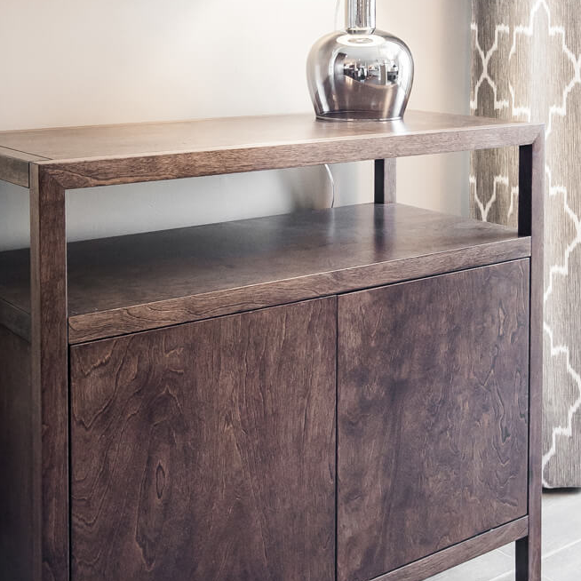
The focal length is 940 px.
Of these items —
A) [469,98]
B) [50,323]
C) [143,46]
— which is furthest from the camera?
[469,98]

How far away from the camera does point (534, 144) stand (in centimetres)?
159

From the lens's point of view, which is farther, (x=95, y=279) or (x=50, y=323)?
(x=95, y=279)

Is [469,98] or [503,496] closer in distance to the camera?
[503,496]

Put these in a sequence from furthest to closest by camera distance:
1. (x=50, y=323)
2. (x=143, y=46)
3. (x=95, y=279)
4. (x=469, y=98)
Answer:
(x=469, y=98) > (x=143, y=46) > (x=95, y=279) > (x=50, y=323)

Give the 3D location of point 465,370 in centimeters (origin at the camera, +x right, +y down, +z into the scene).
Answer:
(29, 13, 155)

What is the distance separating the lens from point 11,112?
150 cm

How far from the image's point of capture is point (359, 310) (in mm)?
1391

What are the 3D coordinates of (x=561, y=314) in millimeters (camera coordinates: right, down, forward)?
(612, 55, 2105)

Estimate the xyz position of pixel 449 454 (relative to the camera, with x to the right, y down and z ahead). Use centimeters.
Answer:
(26, 27, 156)

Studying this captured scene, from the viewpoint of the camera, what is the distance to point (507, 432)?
1644 millimetres

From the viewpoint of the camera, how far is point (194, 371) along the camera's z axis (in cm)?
124

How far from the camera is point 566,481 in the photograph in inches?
83.7

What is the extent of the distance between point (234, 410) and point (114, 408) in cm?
18

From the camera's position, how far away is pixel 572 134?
2.03m

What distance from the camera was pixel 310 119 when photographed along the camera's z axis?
65.3 inches

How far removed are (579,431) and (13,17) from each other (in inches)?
58.1

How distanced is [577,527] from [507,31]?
106 cm

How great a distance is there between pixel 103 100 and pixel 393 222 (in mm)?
561

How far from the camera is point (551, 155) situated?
6.70ft

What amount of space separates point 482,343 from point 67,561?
0.76 m

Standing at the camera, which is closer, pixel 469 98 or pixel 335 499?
pixel 335 499

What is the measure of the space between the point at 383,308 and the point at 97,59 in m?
0.64
